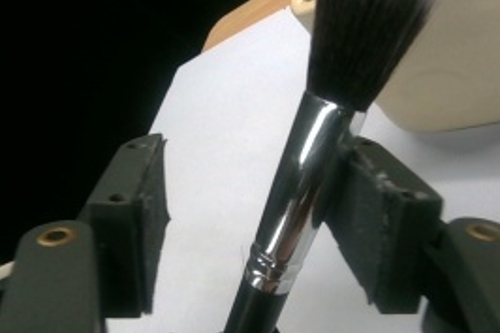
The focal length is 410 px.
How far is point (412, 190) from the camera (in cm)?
7.6
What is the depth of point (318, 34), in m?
0.07
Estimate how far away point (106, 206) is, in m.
0.08
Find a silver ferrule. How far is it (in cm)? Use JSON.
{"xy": [294, 211], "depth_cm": 8.5}
